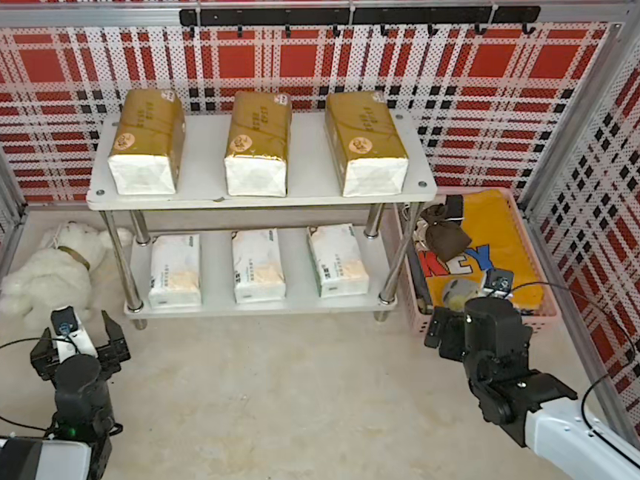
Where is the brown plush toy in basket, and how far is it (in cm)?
(446, 238), 104.4 cm
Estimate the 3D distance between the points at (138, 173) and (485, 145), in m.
0.808
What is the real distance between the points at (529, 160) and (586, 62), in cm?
23.9
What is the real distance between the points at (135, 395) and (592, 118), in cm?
101.6
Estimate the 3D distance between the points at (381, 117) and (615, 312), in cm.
61.7
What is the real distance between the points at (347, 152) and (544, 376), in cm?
36.4
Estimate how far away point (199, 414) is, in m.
0.939
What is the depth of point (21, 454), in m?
0.484
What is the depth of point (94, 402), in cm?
70.5
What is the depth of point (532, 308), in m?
0.999
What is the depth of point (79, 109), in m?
1.096
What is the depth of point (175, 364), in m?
0.985
